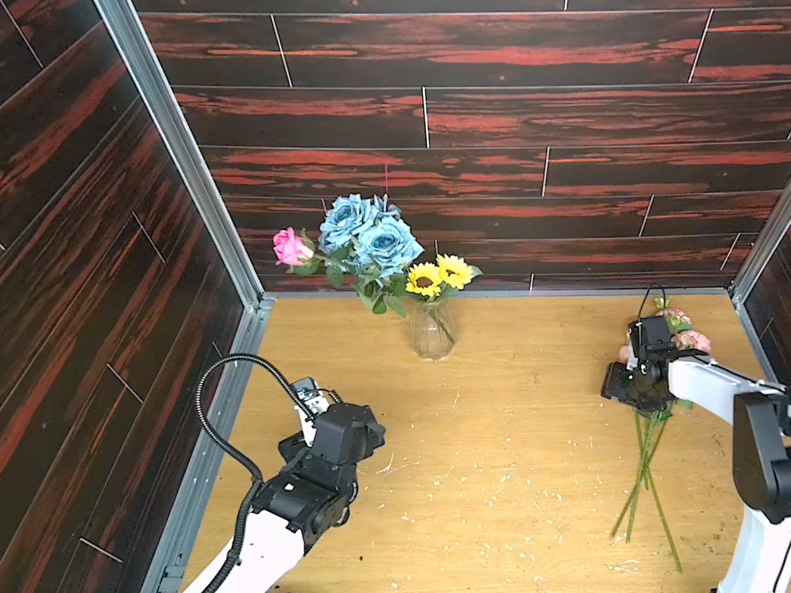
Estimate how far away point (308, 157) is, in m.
0.974
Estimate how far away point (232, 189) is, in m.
1.029
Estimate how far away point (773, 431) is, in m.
0.538
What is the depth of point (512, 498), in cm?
90.6
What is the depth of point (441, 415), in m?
1.015
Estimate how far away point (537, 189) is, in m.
1.021
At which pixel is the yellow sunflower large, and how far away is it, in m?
(423, 278), 0.974 m
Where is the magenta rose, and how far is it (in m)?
(290, 249), 0.744 m
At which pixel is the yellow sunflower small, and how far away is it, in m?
(456, 271), 0.960 m
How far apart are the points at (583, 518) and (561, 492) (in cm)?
5.7
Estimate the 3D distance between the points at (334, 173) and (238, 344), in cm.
48.3
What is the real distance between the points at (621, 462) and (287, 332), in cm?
77.4
